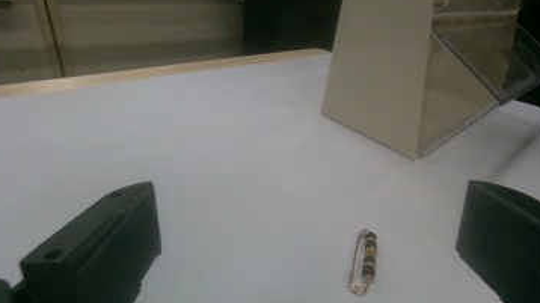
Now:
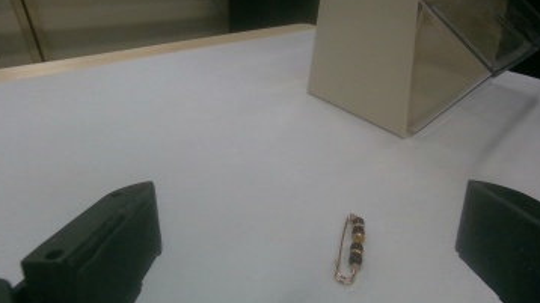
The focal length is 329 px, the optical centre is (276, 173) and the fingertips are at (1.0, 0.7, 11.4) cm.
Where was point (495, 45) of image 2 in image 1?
[502, 76]
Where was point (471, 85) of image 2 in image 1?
[479, 112]
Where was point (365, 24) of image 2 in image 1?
[380, 52]
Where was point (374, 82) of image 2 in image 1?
[387, 106]
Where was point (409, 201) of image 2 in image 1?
[419, 219]
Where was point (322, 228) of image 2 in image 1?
[335, 241]
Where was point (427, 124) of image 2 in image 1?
[437, 148]
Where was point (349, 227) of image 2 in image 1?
[362, 241]
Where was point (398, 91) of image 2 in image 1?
[410, 115]
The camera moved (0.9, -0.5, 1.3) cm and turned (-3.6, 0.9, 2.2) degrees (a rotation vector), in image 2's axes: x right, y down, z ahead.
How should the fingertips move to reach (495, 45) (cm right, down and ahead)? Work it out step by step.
Same point in image 1: (502, 76)
Lens distortion: small
With the camera's turn undone = (502, 76) rotated by (3.6, -0.9, -2.2) degrees = (495, 46)
Disparity in y = 46 - 45 = 1 px, too small to triangulate
Estimated depth: about 27.6 cm
Right of the camera: about 18.6 cm
Down from the camera: about -10.9 cm
Offset = (right, down, depth) - fingertips = (18.6, -10.9, 27.6) - (1.0, 0.7, 11.4) = (17.6, -11.6, 16.2) cm
Between the fingers? no
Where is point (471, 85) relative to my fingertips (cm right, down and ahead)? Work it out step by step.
Same point in image 1: (479, 112)
Lens distortion: small
With the camera's turn undone = (479, 112) rotated by (3.6, -0.9, -2.2) degrees = (472, 83)
Disparity in y = 83 - 85 = -2 px, too small to triangulate
Estimated depth: about 26.5 cm
Right of the camera: about 15.9 cm
Down from the camera: about -7.2 cm
Offset = (right, down, depth) - fingertips = (15.9, -7.2, 26.5) - (1.0, 0.7, 11.4) = (14.9, -7.9, 15.1) cm
Between the fingers? no
